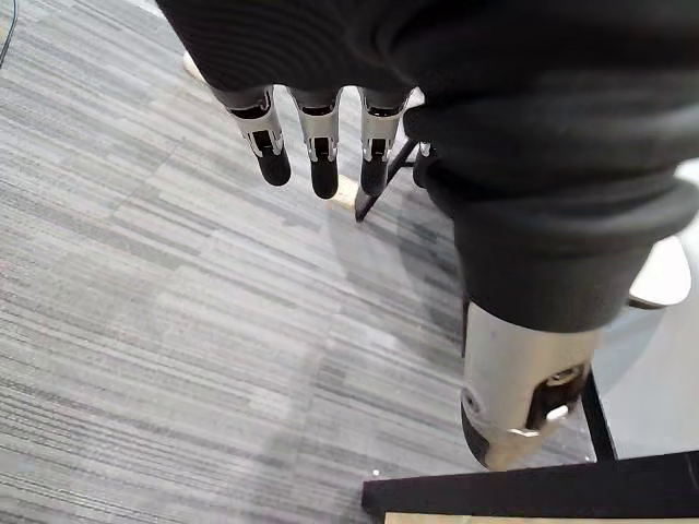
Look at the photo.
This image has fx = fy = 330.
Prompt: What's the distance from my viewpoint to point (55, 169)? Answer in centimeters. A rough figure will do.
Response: Close to 71 cm.

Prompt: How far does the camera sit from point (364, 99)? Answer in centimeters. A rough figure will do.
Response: It's 14 cm away.

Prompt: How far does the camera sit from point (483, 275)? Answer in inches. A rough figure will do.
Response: The depth is 3 in.

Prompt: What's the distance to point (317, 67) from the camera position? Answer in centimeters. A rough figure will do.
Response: Around 7 cm.

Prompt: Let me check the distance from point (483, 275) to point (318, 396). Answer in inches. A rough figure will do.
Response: Roughly 26 in.

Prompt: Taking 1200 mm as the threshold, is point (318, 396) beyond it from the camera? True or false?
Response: false

